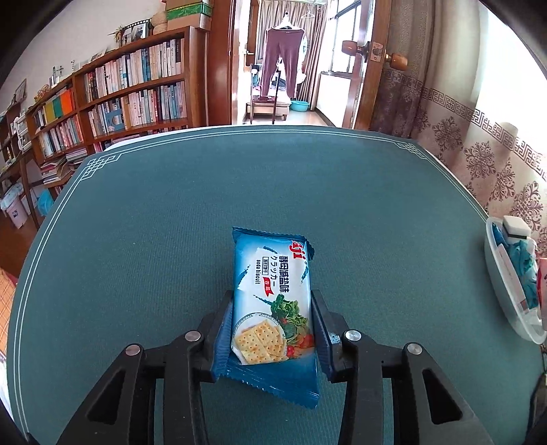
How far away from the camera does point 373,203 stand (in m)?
0.225

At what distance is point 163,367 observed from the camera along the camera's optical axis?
0.063 meters

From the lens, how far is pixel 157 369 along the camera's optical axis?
0.062 m

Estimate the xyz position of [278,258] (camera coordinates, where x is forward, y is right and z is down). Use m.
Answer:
(0.125, 0.002, 0.010)

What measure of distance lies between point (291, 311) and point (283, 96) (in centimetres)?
305.6

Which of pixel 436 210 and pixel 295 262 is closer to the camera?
pixel 295 262

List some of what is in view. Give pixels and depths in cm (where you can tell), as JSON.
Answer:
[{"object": "doorway", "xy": [283, 68], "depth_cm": 184.3}, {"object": "patterned curtain", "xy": [495, 164]}, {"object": "green table", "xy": [170, 223], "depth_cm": 18.1}, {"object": "blue soda biscuit packet", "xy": [269, 301], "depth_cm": 10.7}]

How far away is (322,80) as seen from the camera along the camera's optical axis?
3.006m

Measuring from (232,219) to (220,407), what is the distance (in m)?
0.152

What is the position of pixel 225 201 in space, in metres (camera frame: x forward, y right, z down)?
(0.205, -0.050, -0.039)

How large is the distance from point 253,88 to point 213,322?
3.078 m

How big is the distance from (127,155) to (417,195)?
0.465 metres

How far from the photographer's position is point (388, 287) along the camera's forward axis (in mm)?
155

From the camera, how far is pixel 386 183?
0.851 ft

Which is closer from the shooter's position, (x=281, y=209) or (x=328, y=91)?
(x=281, y=209)

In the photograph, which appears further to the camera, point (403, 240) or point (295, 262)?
point (403, 240)

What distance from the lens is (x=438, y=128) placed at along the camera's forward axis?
0.498m

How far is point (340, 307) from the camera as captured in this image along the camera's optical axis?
142 mm
